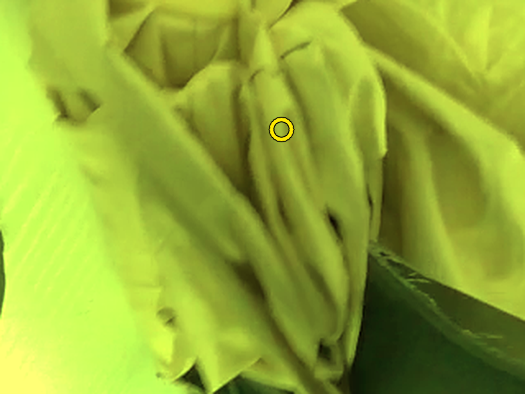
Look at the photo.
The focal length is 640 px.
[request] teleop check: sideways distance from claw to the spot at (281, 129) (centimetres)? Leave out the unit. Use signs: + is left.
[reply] -2.0
